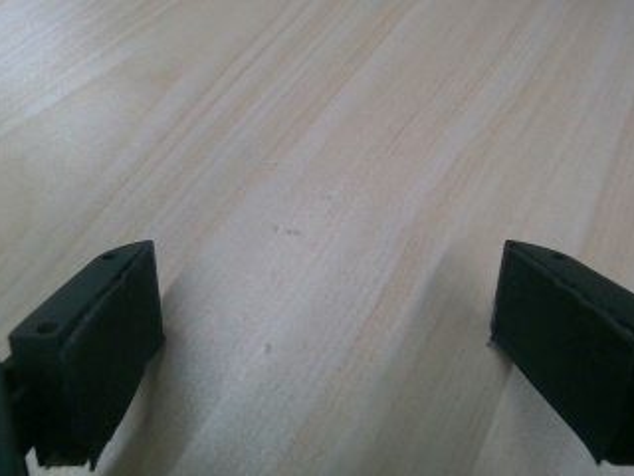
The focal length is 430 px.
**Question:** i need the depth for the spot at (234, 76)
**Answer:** Approx. 0.146m.

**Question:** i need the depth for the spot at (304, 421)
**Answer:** Approx. 0.096m.

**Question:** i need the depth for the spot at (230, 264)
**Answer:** Approx. 0.113m.

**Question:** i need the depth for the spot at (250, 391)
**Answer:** Approx. 0.098m.

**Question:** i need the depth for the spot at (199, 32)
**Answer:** Approx. 0.156m.

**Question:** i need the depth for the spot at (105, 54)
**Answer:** Approx. 0.147m.

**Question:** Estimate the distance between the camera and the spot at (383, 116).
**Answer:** Approx. 0.142m.

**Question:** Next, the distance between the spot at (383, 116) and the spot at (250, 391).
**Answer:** Approx. 0.094m.

